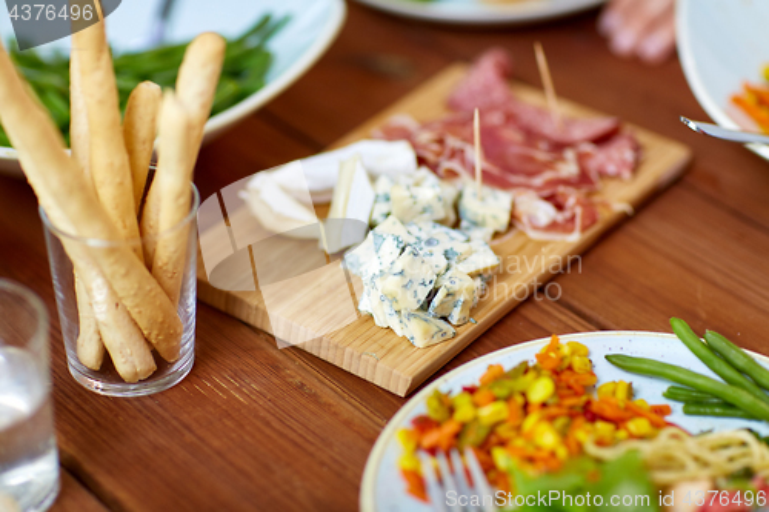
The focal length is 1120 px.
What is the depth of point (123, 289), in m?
0.510
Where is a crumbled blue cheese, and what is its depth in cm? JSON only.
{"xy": [420, 277], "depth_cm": 56.8}
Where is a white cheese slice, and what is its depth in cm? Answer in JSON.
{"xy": [349, 206], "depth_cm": 63.6}
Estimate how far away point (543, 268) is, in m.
0.629
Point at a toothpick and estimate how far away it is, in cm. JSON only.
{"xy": [548, 85], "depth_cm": 72.2}
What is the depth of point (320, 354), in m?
0.582
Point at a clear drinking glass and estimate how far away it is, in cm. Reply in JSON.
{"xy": [120, 309], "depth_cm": 52.0}
